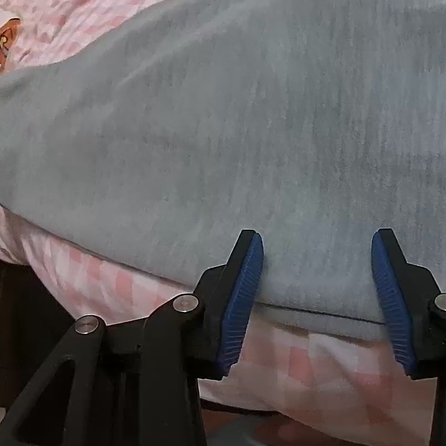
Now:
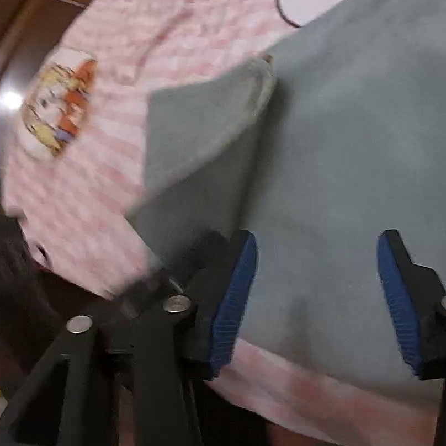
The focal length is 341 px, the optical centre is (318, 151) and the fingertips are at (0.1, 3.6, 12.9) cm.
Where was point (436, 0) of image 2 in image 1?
out of view
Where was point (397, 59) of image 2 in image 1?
out of view
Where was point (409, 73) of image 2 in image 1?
[290, 3]
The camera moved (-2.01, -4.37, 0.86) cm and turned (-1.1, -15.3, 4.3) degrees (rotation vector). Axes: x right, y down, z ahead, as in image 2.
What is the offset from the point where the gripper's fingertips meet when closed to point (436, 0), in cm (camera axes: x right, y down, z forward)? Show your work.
Same point in image 1: out of view, so can't triangulate
Depth ≈ 15.2 cm
Right of the camera ≈ 5.9 cm
Down from the camera ≈ -7.6 cm
From the fingertips = (right, down, depth) - fingertips = (5.9, -7.6, 15.2) - (0.1, 3.6, 12.9) = (5.8, -11.2, 2.3) cm
If I closed now, would that point be between the fingertips? no
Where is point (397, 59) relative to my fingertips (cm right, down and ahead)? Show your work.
Same point in image 1: out of view, so can't triangulate
Depth ≈ 16.5 cm
Right of the camera ≈ 4.0 cm
Down from the camera ≈ -4.7 cm
From the fingertips = (right, down, depth) - fingertips = (4.0, -4.7, 16.5) - (0.1, 3.6, 12.9) = (3.9, -8.3, 3.6) cm
If I closed now, would that point be between the fingertips? no
